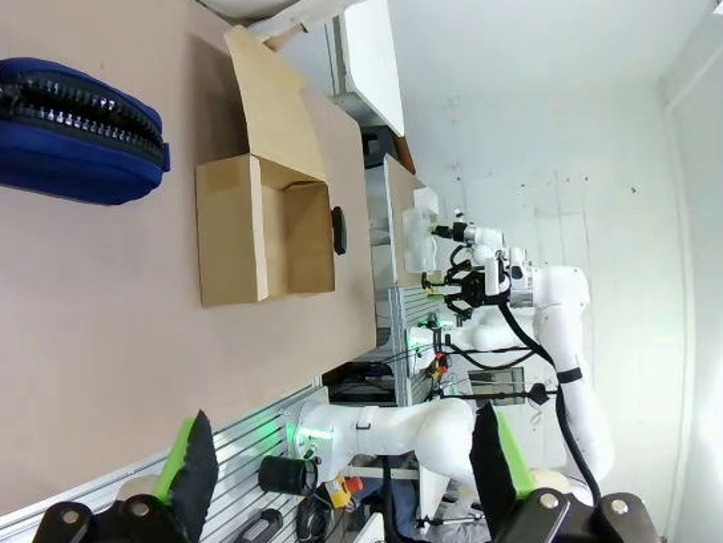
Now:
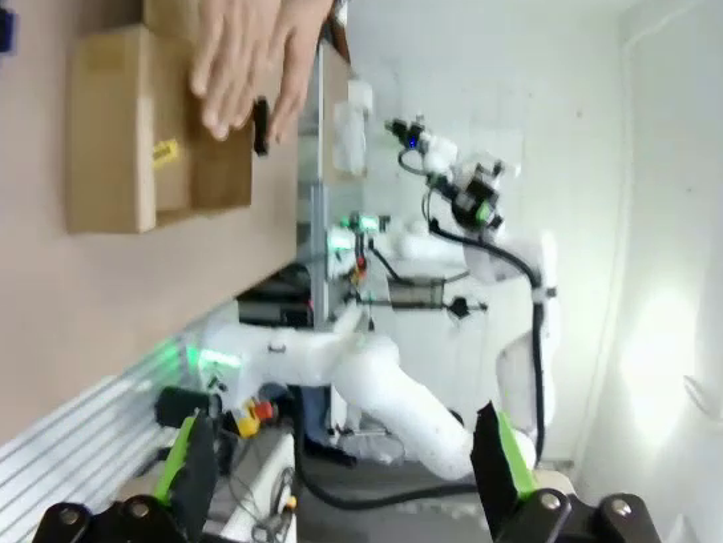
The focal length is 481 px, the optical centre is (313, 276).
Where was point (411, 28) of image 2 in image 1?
[467, 132]
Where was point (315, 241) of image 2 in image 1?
[396, 341]
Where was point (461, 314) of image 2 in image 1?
[541, 401]
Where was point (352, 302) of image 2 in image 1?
[436, 398]
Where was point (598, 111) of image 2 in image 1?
[651, 183]
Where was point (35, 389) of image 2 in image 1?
[174, 418]
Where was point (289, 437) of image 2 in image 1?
[379, 515]
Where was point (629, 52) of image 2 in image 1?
[670, 119]
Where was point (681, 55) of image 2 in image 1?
[714, 109]
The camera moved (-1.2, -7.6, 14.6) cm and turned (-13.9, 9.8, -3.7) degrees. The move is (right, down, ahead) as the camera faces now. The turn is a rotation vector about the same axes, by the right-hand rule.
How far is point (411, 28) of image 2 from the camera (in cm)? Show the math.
In image 1: (467, 132)
Lens distortion: too large to triangulate
Depth by eye ≈ 302.4 cm
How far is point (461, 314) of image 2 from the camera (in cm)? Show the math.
In image 1: (541, 401)
Lens distortion: too large to triangulate
Depth by eye ≈ 238.9 cm
